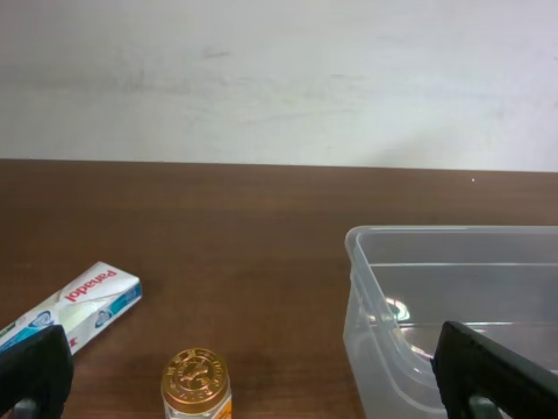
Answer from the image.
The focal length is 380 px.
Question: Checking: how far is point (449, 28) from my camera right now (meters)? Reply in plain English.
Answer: Roughly 0.570m from the viewpoint.

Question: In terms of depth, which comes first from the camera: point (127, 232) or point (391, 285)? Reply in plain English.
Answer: Point (391, 285) is nearer.

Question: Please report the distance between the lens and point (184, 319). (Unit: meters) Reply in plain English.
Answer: I'd say 0.327m.

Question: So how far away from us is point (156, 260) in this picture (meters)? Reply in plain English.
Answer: About 0.397m from the camera.

